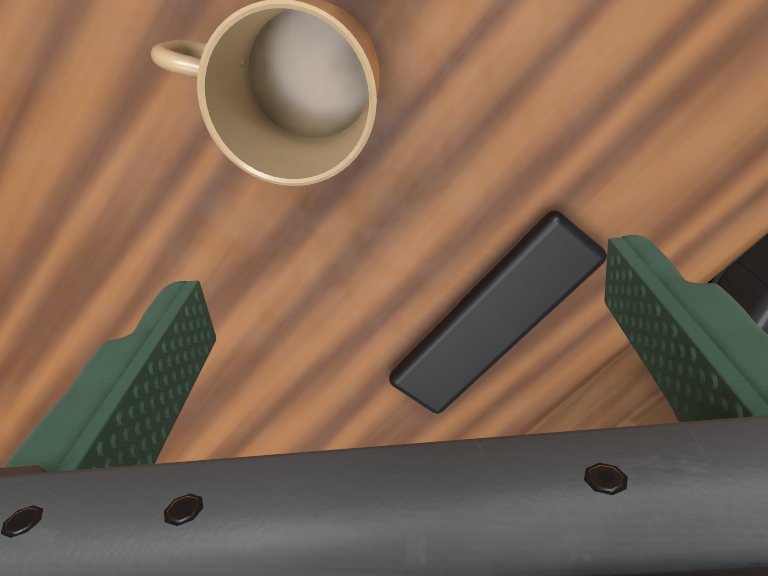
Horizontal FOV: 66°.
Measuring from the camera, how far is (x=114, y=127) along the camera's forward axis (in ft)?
1.376

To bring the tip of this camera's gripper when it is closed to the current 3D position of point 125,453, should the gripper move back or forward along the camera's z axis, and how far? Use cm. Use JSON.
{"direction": "back", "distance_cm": 4.9}

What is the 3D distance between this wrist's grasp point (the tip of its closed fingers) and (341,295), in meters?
0.316

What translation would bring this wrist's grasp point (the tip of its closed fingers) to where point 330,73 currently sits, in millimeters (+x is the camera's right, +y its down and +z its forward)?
(-41, -144, 228)

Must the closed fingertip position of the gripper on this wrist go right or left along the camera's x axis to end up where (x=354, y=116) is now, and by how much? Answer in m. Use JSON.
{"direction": "left", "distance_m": 0.025}

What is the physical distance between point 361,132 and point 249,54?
0.115 m

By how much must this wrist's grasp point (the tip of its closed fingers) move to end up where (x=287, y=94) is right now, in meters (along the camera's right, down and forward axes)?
(-0.071, -0.133, 0.236)

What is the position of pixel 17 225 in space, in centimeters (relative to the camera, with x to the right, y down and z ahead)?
(-28.6, -4.9, 45.7)

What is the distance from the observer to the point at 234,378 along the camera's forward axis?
20.44 inches

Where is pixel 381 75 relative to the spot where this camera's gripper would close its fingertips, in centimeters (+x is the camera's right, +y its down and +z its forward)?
(-0.7, -14.5, 23.4)

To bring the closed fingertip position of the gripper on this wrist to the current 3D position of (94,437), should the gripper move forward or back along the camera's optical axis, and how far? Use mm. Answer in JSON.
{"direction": "back", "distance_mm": 57}

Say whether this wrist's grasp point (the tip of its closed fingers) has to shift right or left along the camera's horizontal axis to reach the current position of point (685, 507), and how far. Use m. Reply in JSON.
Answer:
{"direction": "right", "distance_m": 0.027}

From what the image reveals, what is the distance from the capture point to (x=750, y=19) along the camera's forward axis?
37.5 cm

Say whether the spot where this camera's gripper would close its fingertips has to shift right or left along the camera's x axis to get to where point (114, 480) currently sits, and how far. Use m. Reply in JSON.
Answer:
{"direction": "left", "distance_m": 0.041}

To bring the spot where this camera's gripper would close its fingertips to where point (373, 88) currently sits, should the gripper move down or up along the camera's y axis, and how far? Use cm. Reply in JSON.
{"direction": "up", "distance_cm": 10.6}

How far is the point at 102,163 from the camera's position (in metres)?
0.432

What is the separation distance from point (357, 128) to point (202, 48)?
0.353ft

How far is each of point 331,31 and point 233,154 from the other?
0.117m

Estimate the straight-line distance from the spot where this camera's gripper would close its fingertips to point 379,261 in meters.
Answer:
0.299

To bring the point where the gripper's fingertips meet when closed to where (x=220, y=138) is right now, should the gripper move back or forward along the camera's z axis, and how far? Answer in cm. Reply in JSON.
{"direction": "forward", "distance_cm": 16.0}
